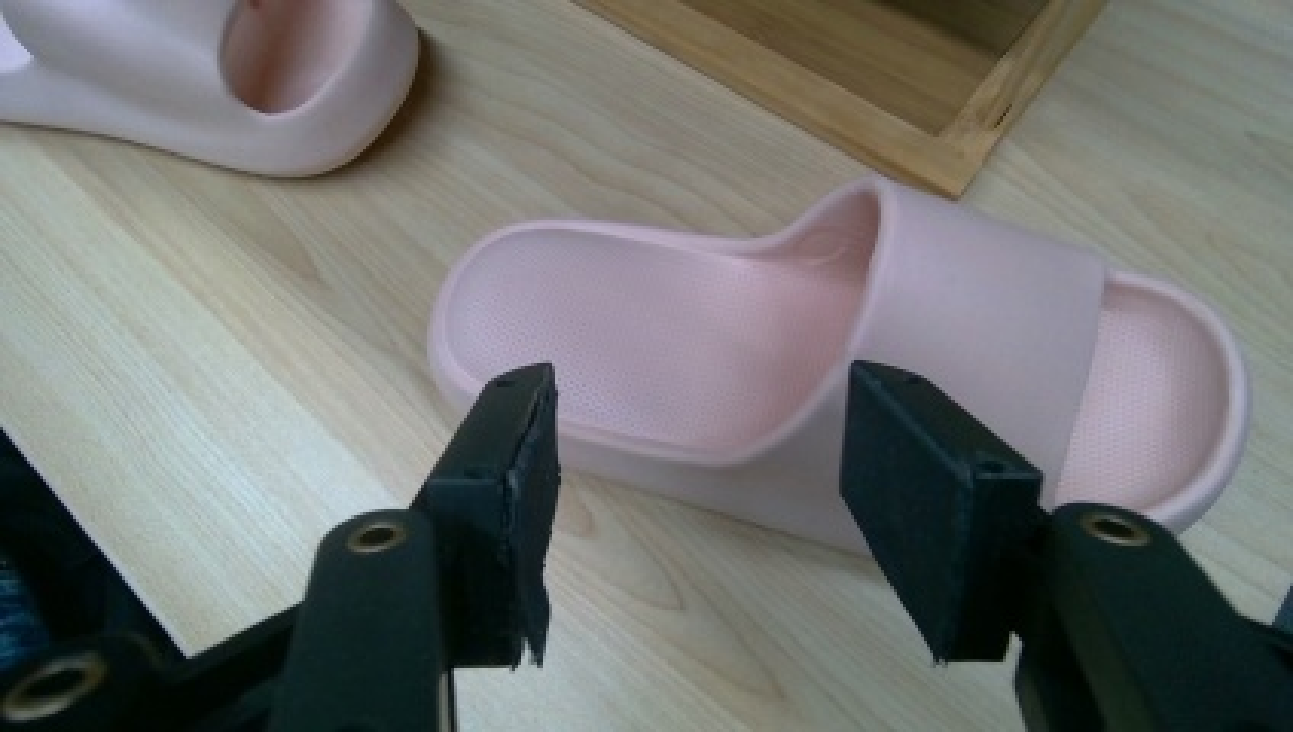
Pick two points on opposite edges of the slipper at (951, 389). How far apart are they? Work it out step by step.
Real size ≈ 24.2 cm
Opposite edges: (474, 248), (1229, 472)
Size in the image = √((1229 - 474)² + (472 - 248)²) = 788 px
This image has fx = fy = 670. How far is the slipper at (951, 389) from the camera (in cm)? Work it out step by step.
Distance from the camera = focal length · real size / size in the image = 670 · 24.2 / 788 = 20.6 cm
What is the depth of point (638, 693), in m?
0.21
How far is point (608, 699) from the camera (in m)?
0.21
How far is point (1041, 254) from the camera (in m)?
0.18
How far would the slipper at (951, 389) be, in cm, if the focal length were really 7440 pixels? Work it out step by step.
Distance from the camera = focal length · real size / size in the image = 7440 · 24.2 / 788 = 228.5 cm
